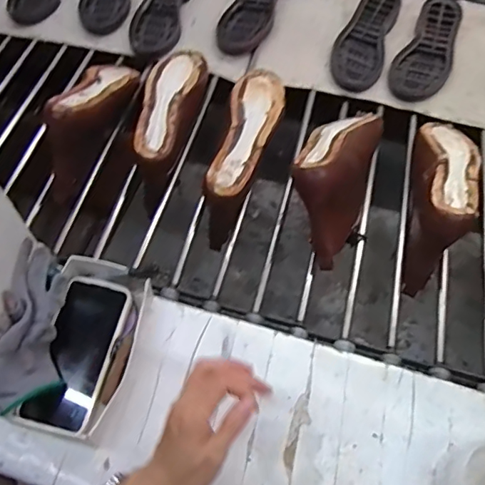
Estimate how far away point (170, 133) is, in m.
0.744
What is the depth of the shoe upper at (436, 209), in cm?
69.1
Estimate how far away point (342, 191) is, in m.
0.643
